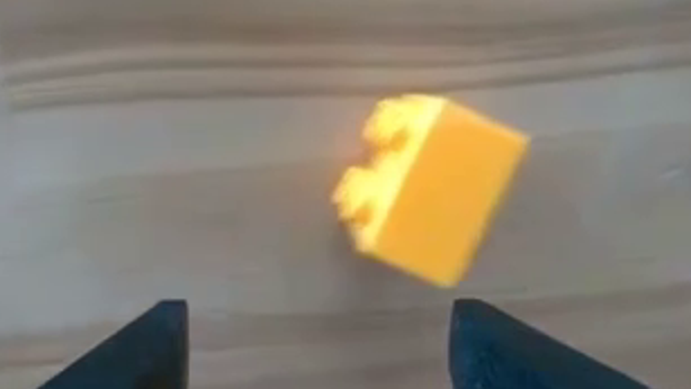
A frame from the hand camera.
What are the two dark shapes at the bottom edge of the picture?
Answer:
They are the tips of my gripper's fingers.
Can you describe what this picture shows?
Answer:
A yellow-orange toy brick with studs lies on a pale, wood-grained surface, with the dark tips of your gripper visible at the bottom edge.
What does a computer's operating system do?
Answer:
It manages the computer's hardware and lets other programs run on it.
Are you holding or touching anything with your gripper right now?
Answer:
No, my gripper is open and there is nothing between its fingers.
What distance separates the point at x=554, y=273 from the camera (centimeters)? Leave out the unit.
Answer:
17.9
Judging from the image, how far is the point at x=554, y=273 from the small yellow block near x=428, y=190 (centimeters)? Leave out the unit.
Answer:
5.5
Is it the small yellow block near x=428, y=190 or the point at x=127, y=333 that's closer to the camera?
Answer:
point at x=127, y=333
